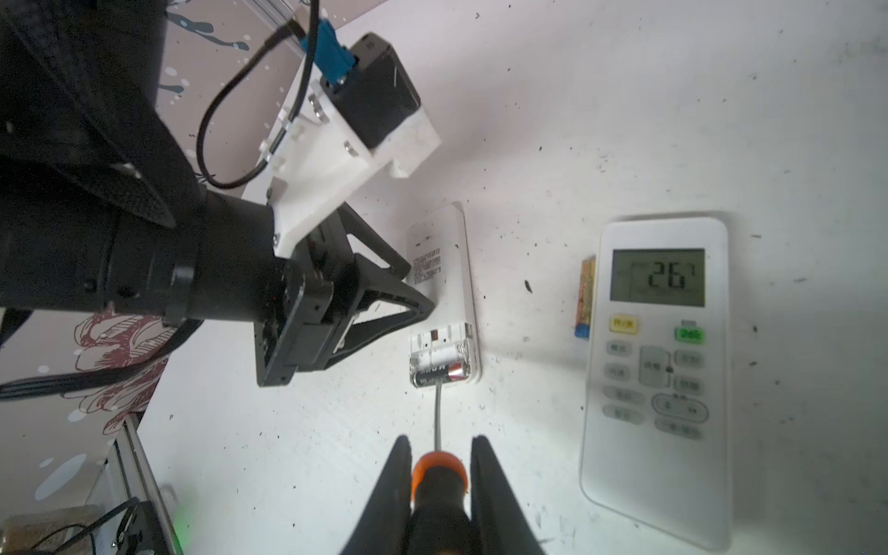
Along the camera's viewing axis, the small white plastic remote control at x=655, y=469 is 13.1 cm out.
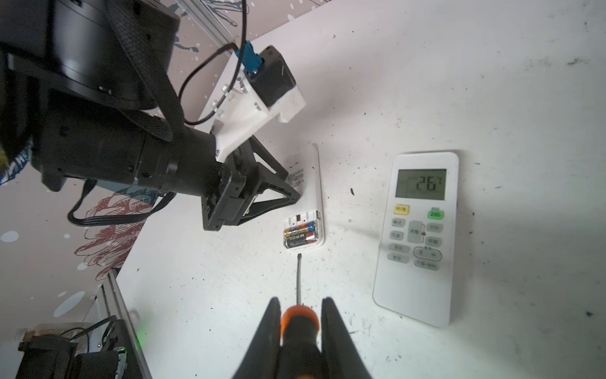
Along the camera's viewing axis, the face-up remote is 16.4 cm out.
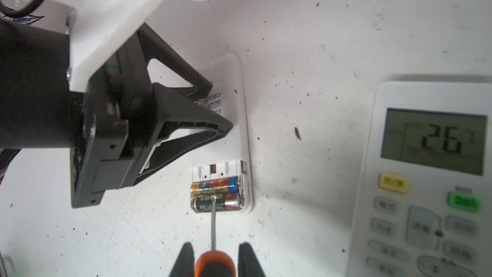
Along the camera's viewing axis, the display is 11.6 cm out.
